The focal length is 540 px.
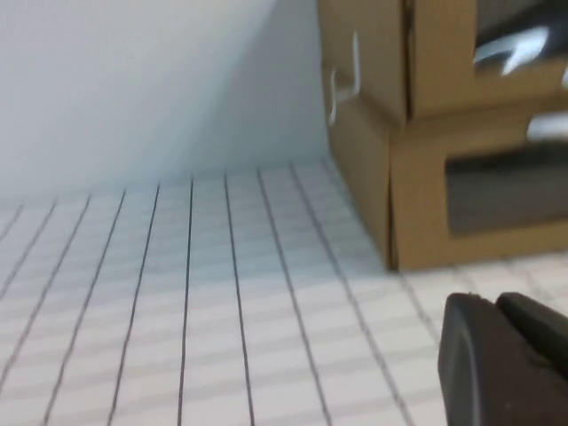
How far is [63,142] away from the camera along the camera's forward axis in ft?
2.48

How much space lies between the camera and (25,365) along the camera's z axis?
0.45 meters

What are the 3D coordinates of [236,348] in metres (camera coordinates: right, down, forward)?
(-0.039, 0.103, 0.428)

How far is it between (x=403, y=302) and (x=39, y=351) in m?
0.31

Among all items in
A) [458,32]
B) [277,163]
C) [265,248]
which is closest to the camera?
[458,32]

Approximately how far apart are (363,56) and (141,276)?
0.31m

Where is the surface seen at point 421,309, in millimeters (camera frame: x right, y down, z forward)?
(109, 74, 437)

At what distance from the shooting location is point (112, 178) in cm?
78.6

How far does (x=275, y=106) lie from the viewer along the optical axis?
0.76m

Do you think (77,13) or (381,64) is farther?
(77,13)

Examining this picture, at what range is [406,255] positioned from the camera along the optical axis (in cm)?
47.1

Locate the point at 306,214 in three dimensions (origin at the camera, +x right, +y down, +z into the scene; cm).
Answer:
(2.4, -0.5, 62.2)

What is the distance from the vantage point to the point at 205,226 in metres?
0.63

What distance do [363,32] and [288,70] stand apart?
0.26 meters

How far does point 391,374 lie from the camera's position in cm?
37.8

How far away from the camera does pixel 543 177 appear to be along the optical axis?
0.46 metres

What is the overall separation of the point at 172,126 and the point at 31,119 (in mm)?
186

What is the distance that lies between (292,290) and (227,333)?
0.244 feet

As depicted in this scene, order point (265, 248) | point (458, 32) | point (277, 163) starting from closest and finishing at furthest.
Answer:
point (458, 32) < point (265, 248) < point (277, 163)

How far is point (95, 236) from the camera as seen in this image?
2.151ft

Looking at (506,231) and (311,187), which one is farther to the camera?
(311,187)

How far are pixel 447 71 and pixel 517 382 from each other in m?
0.36

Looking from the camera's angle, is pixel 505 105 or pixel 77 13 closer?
pixel 505 105
